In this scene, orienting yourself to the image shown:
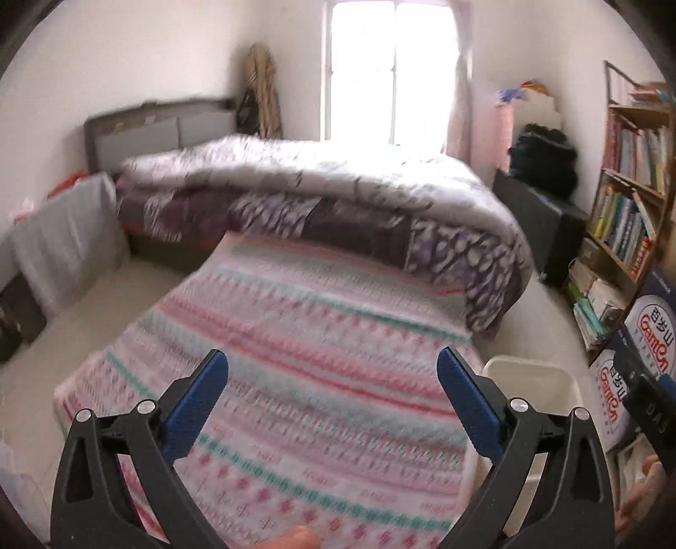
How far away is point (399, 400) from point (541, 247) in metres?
1.252

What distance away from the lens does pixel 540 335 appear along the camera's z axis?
73.8 cm

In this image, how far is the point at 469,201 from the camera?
59.6 centimetres

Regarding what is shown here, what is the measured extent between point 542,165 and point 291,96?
247.9 centimetres

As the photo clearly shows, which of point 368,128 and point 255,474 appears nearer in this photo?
point 255,474

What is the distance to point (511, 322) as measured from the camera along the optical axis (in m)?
0.809

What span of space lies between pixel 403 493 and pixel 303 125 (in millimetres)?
2983

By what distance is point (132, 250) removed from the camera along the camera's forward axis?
1129mm

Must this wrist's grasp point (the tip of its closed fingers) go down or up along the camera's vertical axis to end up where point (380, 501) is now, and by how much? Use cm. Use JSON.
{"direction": "down", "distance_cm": 21.1}

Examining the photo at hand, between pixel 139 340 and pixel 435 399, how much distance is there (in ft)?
1.668

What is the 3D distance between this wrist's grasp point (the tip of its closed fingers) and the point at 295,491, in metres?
0.223

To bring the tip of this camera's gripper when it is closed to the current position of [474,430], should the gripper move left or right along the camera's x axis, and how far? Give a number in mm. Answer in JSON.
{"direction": "right", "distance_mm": 50}

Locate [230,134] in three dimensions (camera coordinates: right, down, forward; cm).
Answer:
(-95.9, -136.4, 202.5)

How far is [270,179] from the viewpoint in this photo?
2.501 ft

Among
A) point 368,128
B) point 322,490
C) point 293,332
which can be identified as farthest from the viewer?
point 368,128

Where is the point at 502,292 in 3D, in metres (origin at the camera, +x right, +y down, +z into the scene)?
(0.398, 0.031, 0.519)

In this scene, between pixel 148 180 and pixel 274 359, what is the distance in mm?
1231

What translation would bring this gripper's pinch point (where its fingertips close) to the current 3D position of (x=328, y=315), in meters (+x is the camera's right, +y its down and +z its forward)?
(-0.008, 0.027, 0.322)

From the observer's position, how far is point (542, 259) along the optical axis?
1.003 meters

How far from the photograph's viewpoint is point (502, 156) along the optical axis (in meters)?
1.627

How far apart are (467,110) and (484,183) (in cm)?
74.1

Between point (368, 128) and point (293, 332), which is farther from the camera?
point (368, 128)

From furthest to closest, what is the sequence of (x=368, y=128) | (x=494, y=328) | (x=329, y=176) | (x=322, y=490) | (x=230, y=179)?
(x=368, y=128)
(x=230, y=179)
(x=329, y=176)
(x=494, y=328)
(x=322, y=490)

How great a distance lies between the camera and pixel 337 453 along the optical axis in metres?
0.261

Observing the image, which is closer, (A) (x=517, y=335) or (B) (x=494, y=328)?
(B) (x=494, y=328)

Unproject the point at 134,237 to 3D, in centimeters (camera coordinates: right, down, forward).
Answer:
(-104.2, -22.2, 106.3)

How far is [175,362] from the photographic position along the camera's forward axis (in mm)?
351
